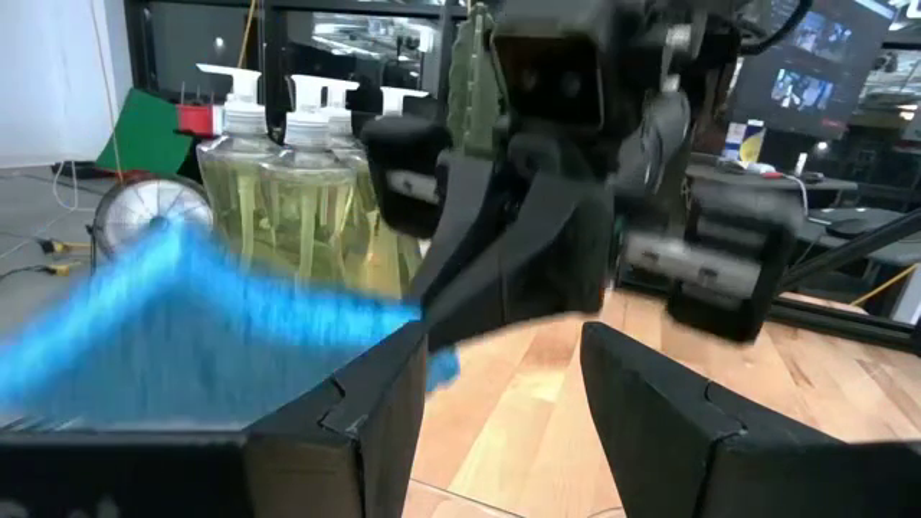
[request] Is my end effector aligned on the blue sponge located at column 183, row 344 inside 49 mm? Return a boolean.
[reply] false
